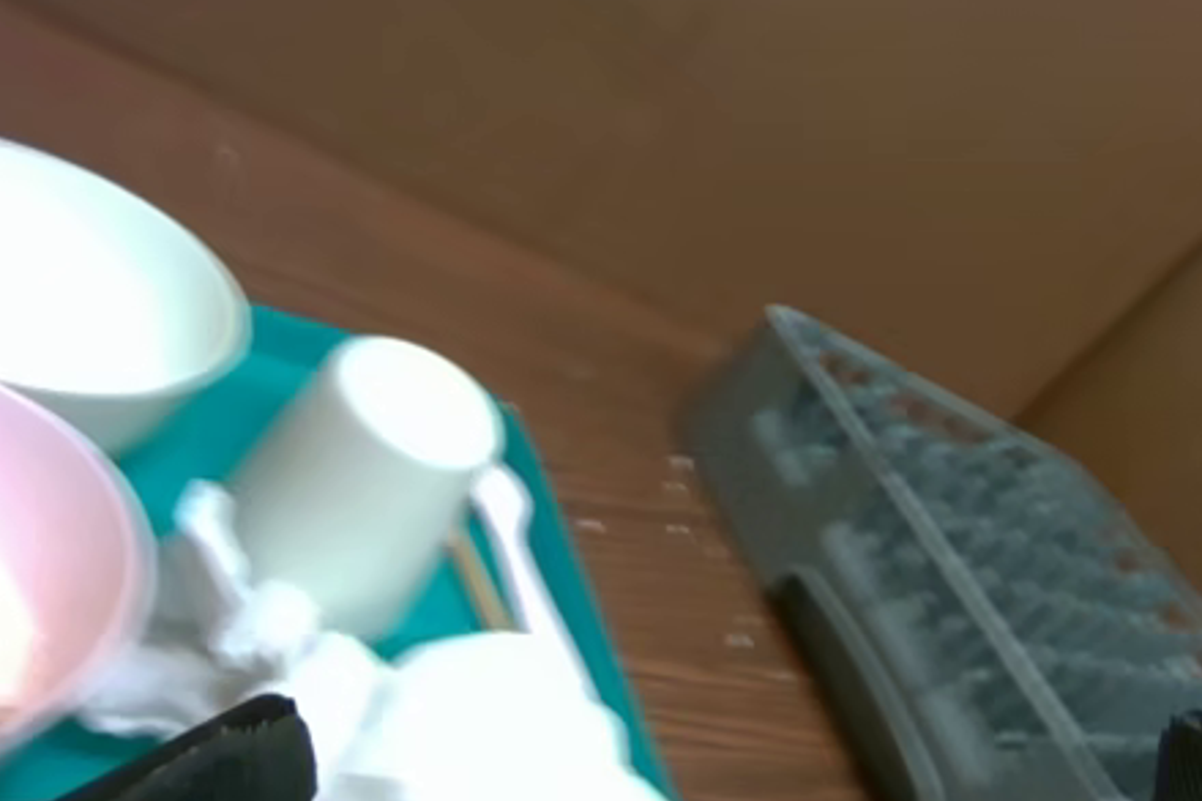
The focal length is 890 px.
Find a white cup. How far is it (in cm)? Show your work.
Position in the image: (370, 455)
Edge pixels: (275, 420), (448, 535)
Span in the image = √((448 − 275)² + (535 − 420)²) = 208 px
Real span ≈ 6.2 cm
Depth = focal length × real span ÷ span in the image = 890 × 6.2 ÷ 208 = 26.5 cm
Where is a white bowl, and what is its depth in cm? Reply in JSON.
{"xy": [36, 280], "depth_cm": 29.7}
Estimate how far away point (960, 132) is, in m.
0.747
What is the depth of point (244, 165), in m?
0.477
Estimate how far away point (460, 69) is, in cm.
55.4
